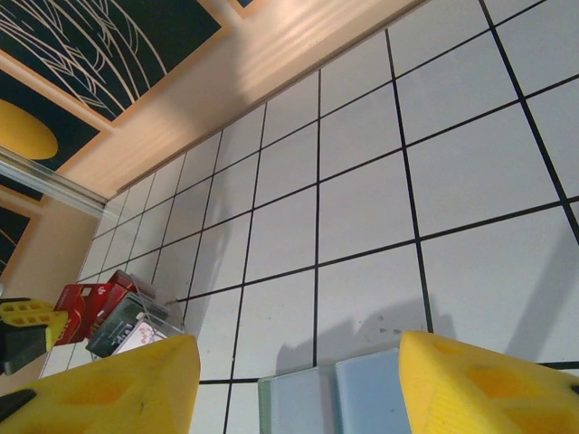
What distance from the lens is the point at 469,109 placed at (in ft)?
1.025

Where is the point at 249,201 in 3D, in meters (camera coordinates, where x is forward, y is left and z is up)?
(0.465, 0.052, 0.025)

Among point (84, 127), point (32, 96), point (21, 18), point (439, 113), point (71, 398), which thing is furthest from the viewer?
point (84, 127)

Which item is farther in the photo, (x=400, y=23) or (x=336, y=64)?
(x=336, y=64)

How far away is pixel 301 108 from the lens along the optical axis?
0.483 m

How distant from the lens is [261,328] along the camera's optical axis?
0.354 m

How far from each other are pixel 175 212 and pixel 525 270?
0.496m

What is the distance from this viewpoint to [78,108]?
2.106ft

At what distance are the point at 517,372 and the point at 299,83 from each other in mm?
500

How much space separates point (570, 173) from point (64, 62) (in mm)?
676

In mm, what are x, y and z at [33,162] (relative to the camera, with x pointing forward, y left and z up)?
(780, 563, 129)

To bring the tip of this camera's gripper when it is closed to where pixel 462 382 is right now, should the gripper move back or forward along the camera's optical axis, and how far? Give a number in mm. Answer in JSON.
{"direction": "back", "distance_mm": 29}

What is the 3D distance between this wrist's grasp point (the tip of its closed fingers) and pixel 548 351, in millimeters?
191

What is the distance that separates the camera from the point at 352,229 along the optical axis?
0.337m

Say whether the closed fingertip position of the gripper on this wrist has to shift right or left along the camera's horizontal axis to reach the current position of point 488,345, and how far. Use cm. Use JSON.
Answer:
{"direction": "right", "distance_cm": 12.5}

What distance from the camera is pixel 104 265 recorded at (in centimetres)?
67.7

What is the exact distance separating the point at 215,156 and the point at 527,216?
0.453 meters

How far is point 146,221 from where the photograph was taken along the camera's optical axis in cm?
64.2

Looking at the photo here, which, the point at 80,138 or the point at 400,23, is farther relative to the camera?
the point at 80,138

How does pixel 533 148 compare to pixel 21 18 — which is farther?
pixel 21 18

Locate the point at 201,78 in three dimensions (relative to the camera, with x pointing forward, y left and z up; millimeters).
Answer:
(568, 140, 228)

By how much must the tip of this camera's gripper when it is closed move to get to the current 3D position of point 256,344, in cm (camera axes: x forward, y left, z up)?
(25.6, 3.4, -8.7)

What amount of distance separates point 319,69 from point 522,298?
395 millimetres

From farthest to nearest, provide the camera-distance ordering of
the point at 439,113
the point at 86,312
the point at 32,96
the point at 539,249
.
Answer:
1. the point at 32,96
2. the point at 86,312
3. the point at 439,113
4. the point at 539,249

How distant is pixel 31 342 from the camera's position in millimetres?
344

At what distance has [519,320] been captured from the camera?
0.221 meters

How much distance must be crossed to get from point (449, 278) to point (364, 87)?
257 millimetres
